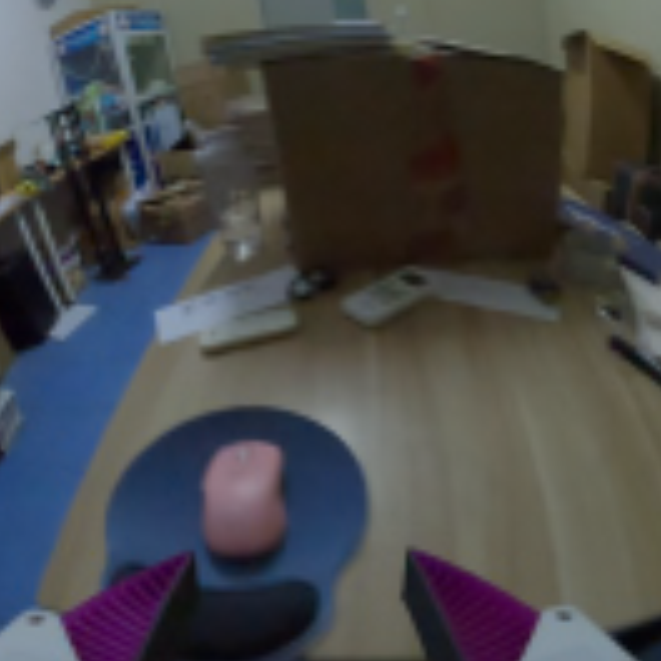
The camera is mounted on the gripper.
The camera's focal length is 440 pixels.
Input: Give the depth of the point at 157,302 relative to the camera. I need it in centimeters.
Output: 206.8 centimeters
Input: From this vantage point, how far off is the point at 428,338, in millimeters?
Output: 497 millimeters
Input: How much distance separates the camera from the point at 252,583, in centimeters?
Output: 27.6 centimeters
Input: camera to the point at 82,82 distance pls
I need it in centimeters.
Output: 256.8 centimeters
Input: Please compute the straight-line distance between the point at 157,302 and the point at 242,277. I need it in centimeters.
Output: 157.9 centimeters
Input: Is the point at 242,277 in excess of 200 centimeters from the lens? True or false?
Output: false
